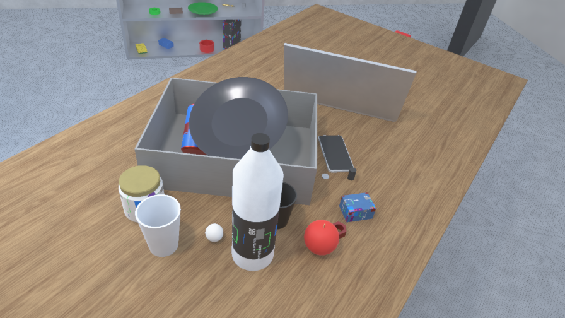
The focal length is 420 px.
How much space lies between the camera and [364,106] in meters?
1.254

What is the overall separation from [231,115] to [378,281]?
1.699 ft

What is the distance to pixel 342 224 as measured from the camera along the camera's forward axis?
0.934 meters

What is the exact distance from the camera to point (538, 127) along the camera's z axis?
8.345 ft

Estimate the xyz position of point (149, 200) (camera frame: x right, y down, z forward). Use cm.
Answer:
(-26.4, 8.2, 82.3)

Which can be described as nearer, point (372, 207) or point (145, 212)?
point (145, 212)

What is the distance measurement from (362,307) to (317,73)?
25.79 inches

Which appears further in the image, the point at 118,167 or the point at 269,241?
the point at 118,167

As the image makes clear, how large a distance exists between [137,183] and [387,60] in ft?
3.514

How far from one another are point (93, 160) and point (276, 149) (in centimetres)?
46.4

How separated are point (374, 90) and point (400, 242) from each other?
17.84 inches

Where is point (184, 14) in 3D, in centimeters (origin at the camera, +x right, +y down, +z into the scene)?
(-62.4, -92.0, 265.0)

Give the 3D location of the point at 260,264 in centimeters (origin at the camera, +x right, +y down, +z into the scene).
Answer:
(-4.4, 21.2, 83.7)

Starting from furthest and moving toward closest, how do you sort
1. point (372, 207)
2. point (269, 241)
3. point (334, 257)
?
point (372, 207) > point (334, 257) > point (269, 241)

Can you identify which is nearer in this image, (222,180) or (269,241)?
(269,241)

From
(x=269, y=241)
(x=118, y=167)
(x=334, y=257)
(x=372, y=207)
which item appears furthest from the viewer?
(x=118, y=167)

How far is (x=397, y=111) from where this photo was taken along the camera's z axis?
1227 millimetres

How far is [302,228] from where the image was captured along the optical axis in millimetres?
937

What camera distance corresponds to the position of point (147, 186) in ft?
2.822

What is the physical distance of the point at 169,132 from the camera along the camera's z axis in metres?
1.139

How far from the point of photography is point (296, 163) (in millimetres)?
1091

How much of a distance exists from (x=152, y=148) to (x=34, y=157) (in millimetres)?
295

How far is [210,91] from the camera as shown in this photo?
105.3cm
